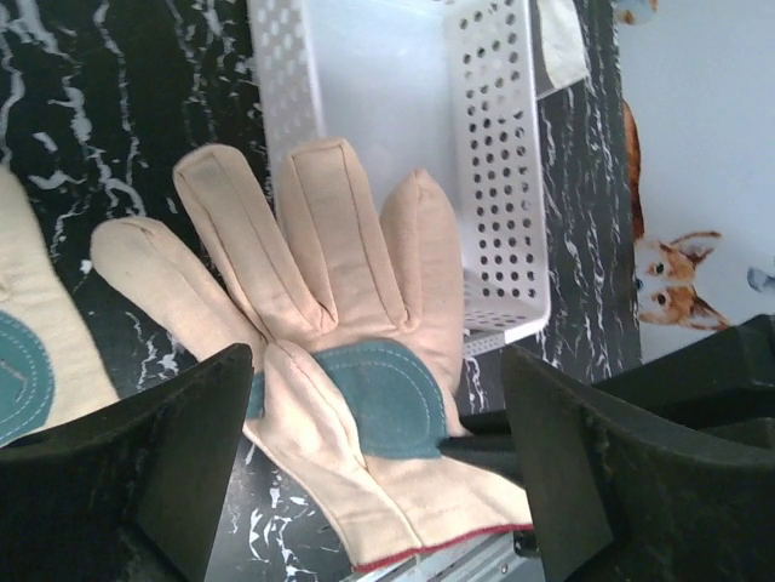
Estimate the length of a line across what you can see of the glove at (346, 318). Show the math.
Real size ≈ 24.0 cm
Opposite edges: (199, 150), (527, 525)
Apparent size = √((527 - 199)² + (525 - 150)²) = 498 px
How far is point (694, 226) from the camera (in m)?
0.693
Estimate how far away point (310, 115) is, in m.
0.268
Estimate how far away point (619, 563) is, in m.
0.076
